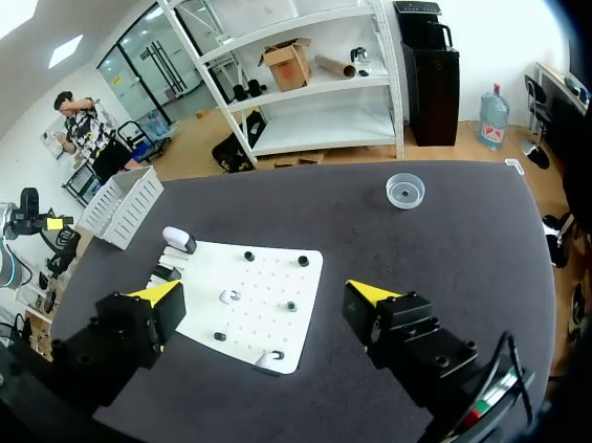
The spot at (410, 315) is 175 mm above the table.
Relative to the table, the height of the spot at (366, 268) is 0 mm.
